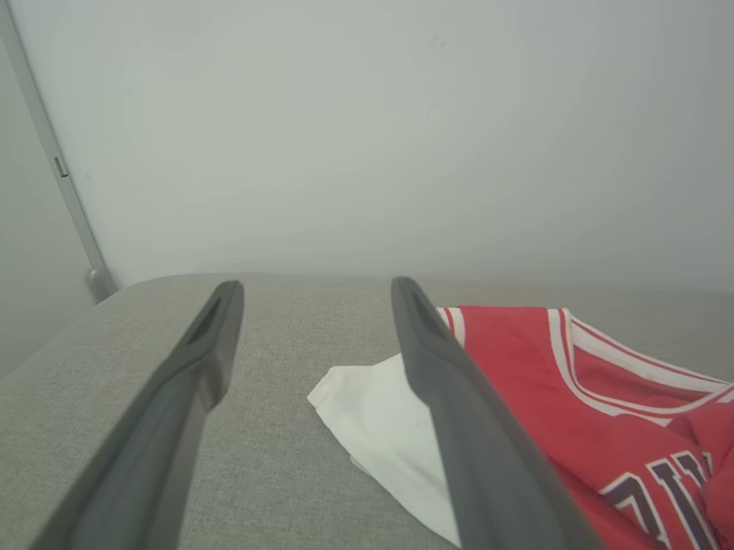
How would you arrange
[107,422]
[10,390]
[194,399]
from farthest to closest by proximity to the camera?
[10,390]
[107,422]
[194,399]

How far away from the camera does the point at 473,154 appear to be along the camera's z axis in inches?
21.77

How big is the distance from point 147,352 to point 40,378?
0.326 ft

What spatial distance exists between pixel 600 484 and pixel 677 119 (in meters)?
0.525

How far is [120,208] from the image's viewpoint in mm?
664

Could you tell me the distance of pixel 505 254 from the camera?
0.624 metres

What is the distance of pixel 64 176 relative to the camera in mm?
623

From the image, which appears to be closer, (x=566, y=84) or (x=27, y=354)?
(x=566, y=84)

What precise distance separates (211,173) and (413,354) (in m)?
0.622

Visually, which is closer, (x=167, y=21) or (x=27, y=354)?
(x=167, y=21)

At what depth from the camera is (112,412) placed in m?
0.265

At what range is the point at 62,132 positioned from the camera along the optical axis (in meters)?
0.596

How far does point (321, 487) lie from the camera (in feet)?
0.717

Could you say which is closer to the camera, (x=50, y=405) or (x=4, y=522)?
(x=4, y=522)

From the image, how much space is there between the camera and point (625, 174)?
0.545 m

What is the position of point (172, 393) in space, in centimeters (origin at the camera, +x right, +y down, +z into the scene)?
(-3.6, 2.2, 6.6)

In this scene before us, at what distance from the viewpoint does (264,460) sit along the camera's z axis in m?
0.233

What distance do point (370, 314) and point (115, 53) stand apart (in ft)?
1.860

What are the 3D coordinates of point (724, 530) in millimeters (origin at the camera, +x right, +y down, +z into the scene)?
(162, 116, 172)

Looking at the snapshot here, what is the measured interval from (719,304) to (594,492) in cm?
31.6

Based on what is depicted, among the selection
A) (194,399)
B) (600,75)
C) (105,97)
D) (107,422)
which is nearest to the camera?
(194,399)

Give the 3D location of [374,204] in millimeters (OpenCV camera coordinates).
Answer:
(9, -115, 607)

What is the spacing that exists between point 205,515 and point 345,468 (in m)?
0.084
